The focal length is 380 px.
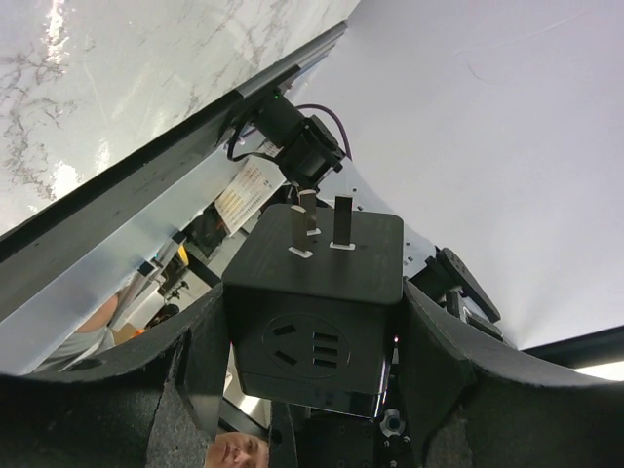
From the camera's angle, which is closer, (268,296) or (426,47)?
(268,296)

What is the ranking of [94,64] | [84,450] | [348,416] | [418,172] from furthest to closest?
[418,172]
[348,416]
[94,64]
[84,450]

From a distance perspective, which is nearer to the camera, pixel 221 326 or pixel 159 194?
pixel 221 326

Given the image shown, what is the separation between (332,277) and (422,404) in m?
0.045

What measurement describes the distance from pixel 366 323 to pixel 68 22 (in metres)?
0.161

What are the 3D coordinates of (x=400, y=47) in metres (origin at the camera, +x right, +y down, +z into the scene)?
(0.158, -0.360, 0.724)

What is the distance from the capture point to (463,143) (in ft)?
2.578

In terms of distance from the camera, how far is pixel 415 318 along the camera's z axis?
101 mm

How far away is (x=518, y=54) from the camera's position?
25.69 inches

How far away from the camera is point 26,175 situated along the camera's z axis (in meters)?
0.206

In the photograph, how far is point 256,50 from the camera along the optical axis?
37.7cm

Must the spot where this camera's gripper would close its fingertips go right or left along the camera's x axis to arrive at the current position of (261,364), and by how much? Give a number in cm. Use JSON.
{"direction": "left", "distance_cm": 1.9}

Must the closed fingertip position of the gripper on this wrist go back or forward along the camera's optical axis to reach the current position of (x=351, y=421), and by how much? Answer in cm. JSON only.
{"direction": "forward", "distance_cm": 7.7}

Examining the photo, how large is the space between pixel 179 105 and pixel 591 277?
0.921 metres

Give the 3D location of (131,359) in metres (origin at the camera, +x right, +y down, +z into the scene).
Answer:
(-0.035, 0.023, 0.070)

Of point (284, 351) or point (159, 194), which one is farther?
point (159, 194)

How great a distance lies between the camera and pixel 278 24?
373mm

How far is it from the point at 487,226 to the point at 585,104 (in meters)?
0.314

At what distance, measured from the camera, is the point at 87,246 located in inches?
14.89

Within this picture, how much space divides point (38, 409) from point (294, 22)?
0.447m

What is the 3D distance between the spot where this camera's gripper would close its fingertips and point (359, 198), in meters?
0.404

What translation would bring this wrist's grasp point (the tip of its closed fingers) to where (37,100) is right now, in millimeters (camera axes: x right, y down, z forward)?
(-123, -79, 19)

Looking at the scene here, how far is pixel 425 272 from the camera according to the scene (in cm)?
54.9

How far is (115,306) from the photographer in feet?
3.122

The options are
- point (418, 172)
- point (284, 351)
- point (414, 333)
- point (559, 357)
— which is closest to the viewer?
point (414, 333)

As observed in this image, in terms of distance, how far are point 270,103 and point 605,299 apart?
861 mm

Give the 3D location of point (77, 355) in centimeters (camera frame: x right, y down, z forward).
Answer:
(-59.1, 29.5, 93.0)
